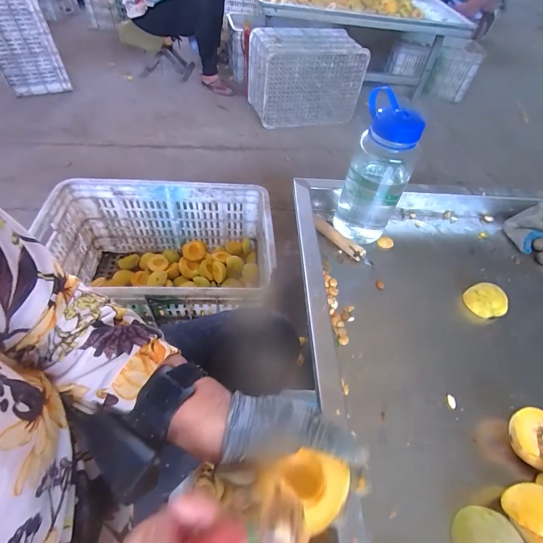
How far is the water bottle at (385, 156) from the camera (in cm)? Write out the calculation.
Endpoints: (394, 92), (351, 240)
Actual size: about 25.1 cm
Size in the image = sqrt((394 - 351)^2 + (240 - 92)^2) = 154 px
Focal length: about 300 px
Distance = focal length * actual size / size in the image = 300 * 25.1 / 154 = 48.9 cm
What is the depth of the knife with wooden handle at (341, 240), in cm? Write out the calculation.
Endpoints: (313, 221), (373, 265)
Actual size: about 12.7 cm
Size in the image = sqrt((373 - 313)^2 + (265 - 221)^2) = 74 px
Distance = focal length * actual size / size in the image = 300 * 12.7 / 74 = 51.5 cm
